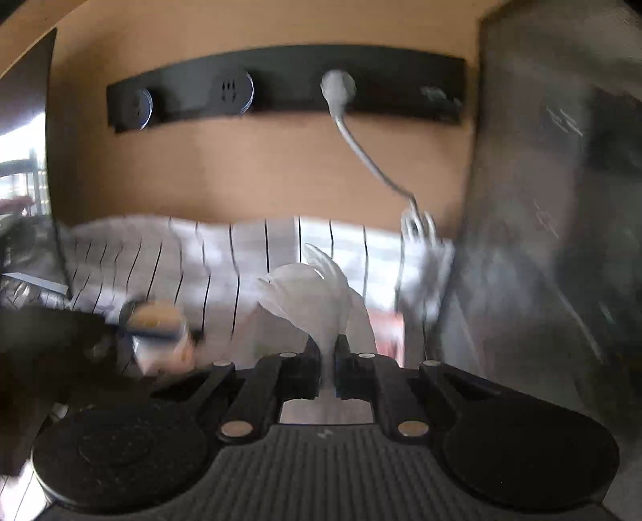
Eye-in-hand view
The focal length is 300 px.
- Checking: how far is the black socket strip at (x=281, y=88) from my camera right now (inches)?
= 11.0
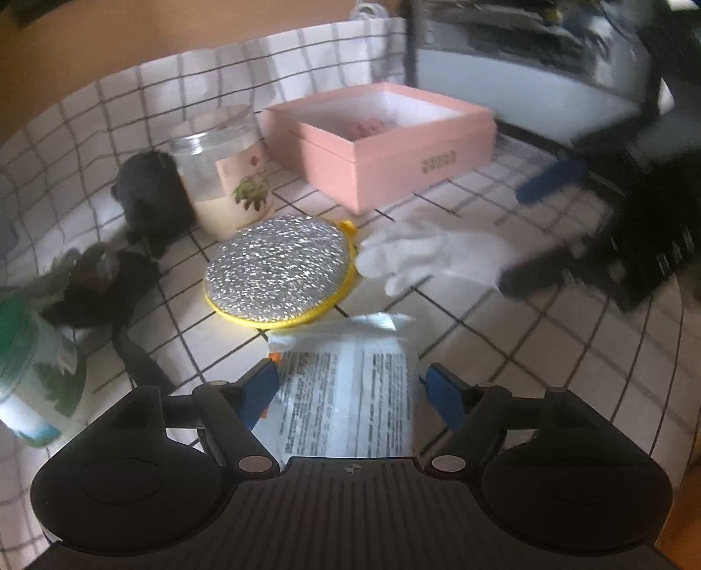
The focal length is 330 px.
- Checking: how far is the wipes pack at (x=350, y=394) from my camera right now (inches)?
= 6.2
